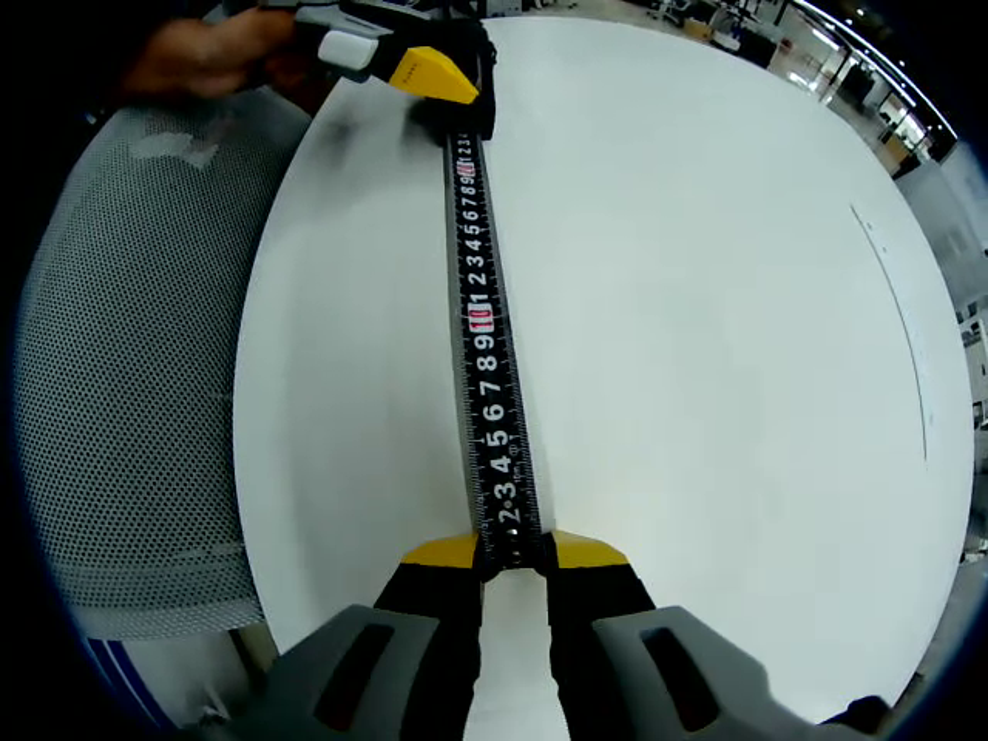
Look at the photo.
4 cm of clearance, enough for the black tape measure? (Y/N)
Y.

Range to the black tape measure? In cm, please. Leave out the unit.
12.6

